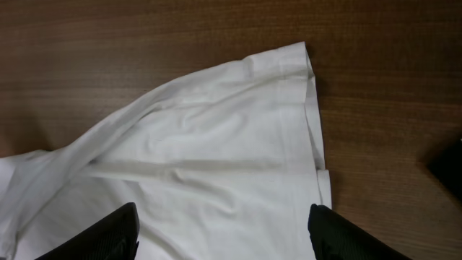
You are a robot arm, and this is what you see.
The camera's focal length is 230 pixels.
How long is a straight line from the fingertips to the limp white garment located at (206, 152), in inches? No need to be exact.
6 inches
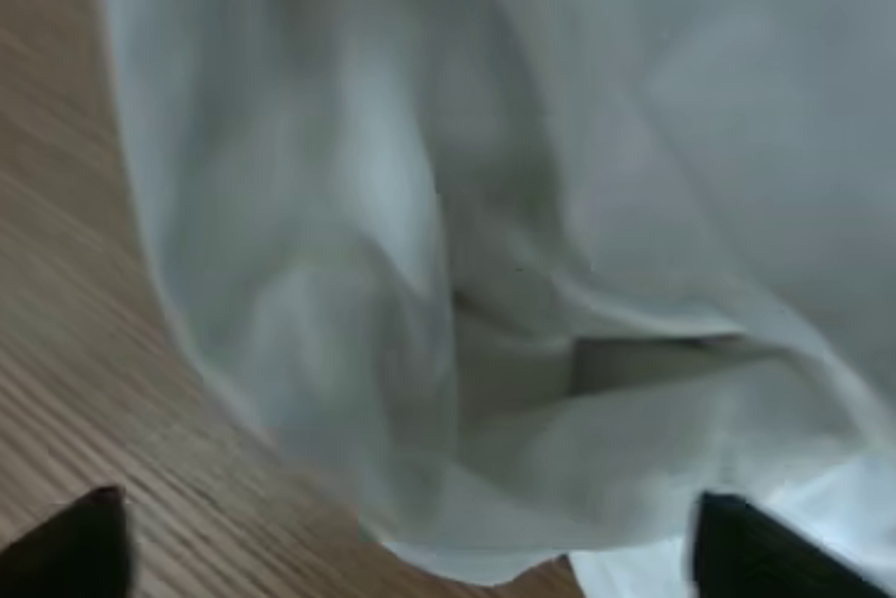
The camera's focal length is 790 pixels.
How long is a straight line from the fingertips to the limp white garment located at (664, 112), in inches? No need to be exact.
4 inches
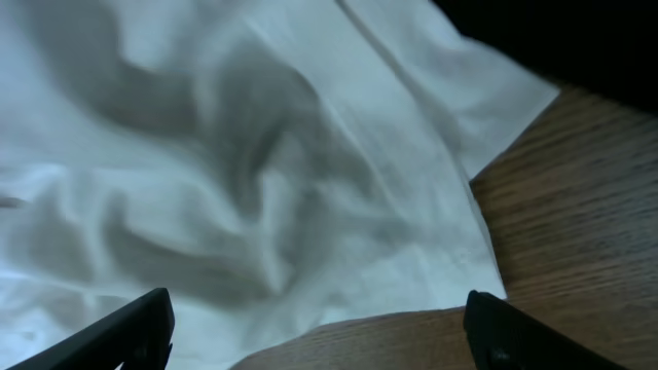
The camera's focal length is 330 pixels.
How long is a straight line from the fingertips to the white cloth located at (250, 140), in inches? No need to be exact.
3 inches
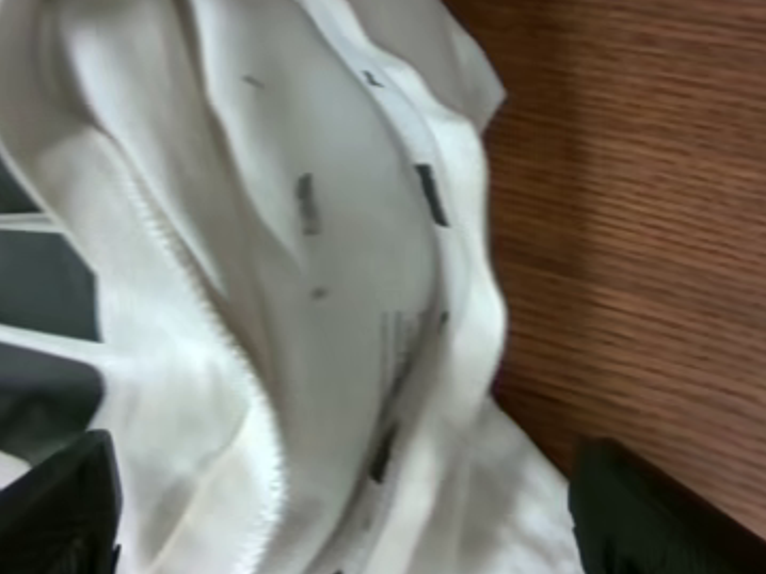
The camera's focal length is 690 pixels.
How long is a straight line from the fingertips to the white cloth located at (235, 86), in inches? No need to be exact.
3 inches
